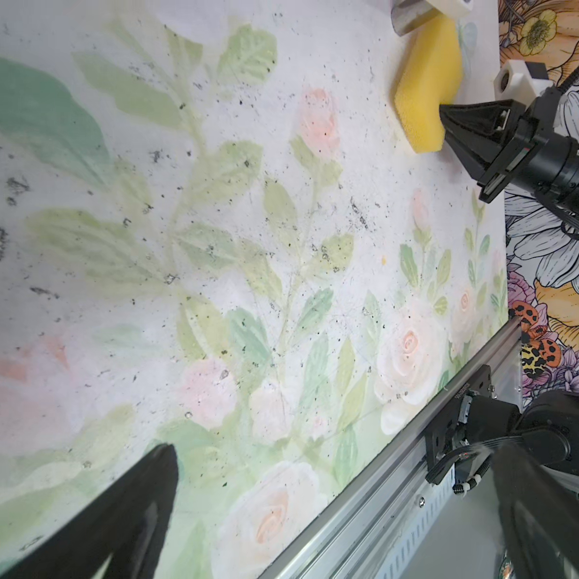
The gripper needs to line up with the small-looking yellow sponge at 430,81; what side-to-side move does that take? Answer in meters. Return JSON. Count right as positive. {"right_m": 0.096}
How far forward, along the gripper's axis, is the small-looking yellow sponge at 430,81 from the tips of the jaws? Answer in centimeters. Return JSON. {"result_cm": 30.1}
